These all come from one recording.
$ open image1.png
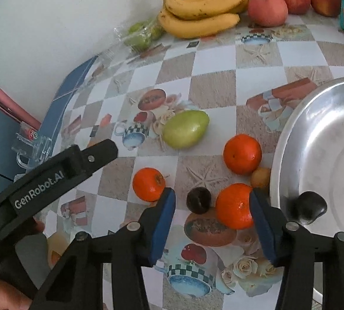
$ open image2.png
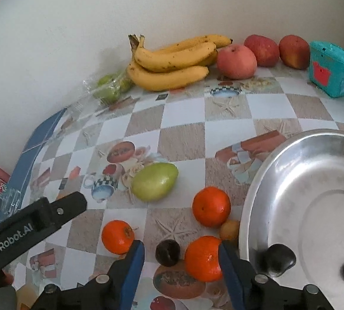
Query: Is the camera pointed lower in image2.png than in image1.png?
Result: no
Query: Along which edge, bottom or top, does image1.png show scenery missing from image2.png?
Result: bottom
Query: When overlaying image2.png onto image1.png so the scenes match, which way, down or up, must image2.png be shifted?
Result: up
